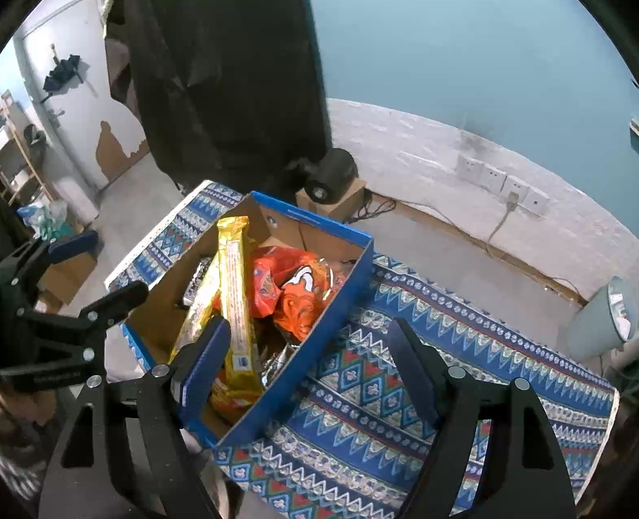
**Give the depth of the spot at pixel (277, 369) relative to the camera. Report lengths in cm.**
29.4 centimetres

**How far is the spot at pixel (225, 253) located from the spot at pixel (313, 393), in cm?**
20.1 centimetres

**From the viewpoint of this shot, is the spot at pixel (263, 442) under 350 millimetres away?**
Yep

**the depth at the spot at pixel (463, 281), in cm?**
73.7 centimetres

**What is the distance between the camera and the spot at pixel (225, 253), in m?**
0.278 metres

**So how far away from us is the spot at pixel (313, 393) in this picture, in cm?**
28.2 centimetres

